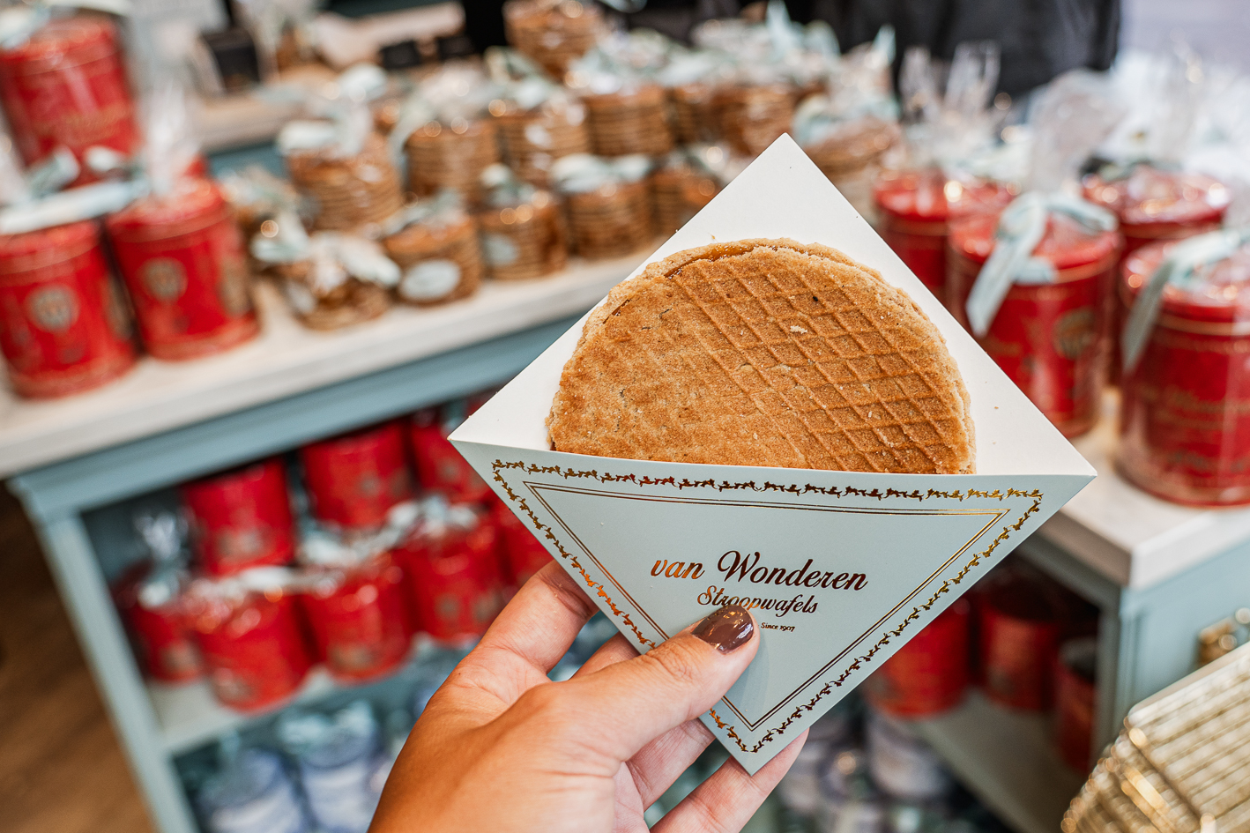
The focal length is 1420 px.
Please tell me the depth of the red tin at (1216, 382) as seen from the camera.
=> 29.5 inches
